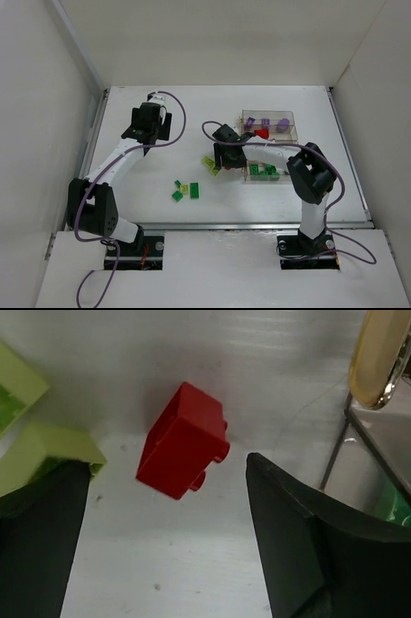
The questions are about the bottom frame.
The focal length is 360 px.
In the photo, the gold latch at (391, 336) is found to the right of the gripper.
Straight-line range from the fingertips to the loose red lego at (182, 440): 2.8 cm.
